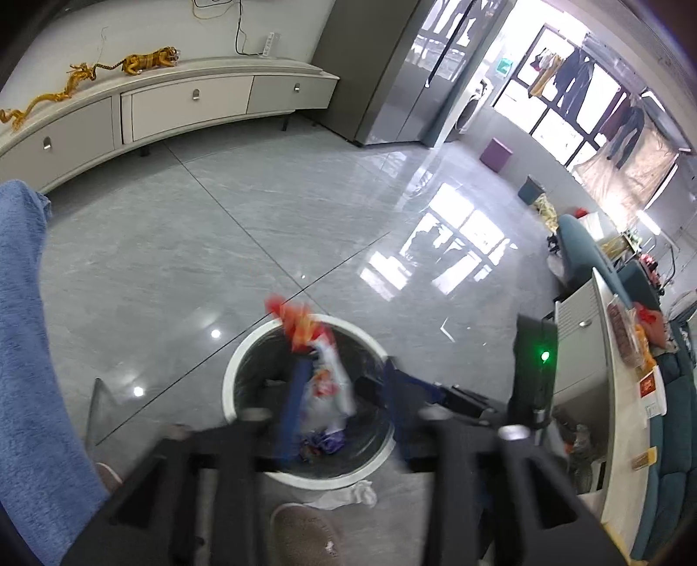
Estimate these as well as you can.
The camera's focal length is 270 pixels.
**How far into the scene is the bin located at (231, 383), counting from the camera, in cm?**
29.8cm

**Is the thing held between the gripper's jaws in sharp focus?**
No, it's blurry.

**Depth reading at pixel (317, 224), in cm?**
93.6cm

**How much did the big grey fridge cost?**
I can't tell the fridge's price from a photo.

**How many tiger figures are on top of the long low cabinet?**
There are two tiger figures on it.

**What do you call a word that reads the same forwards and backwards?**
It's called a palindrome.

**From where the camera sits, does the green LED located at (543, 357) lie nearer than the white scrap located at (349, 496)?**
yes

